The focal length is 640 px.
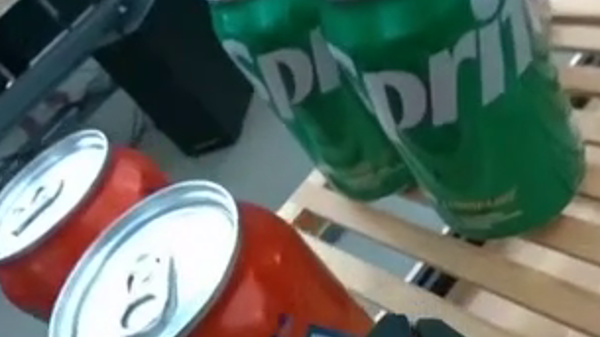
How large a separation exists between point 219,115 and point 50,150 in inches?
87.09

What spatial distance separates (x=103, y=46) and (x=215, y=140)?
506mm

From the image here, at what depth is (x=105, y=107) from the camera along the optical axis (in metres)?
3.128

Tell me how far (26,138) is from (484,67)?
2.851 metres

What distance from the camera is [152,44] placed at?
7.318ft

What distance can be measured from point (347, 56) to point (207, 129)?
225.6cm

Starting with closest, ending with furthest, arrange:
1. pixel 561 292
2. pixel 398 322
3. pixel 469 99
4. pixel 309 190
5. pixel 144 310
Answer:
1. pixel 398 322
2. pixel 144 310
3. pixel 469 99
4. pixel 561 292
5. pixel 309 190

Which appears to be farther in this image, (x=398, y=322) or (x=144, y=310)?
(x=144, y=310)

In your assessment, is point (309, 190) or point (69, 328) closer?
point (69, 328)

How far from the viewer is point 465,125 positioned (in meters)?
0.204

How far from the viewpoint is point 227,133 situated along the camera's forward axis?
2.442 metres

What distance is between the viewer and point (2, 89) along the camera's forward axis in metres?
2.688

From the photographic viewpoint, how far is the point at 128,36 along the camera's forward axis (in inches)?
87.18

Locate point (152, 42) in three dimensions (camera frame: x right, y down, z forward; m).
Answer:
(-0.488, -0.415, 2.233)

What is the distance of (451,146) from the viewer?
0.211m

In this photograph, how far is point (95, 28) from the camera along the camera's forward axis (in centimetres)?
244.4

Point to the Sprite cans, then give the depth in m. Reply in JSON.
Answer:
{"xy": [457, 60], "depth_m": 0.190}

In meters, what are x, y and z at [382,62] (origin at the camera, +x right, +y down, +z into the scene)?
(0.025, -0.032, 0.194)
